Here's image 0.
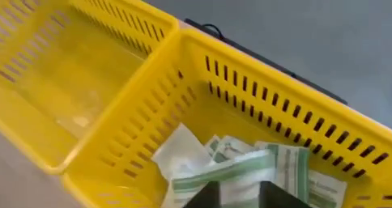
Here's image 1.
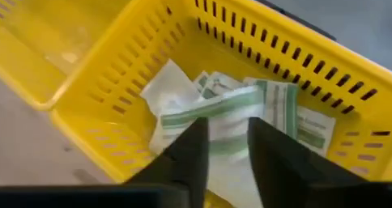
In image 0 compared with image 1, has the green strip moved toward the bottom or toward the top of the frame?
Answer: toward the bottom
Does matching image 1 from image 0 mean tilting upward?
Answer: no
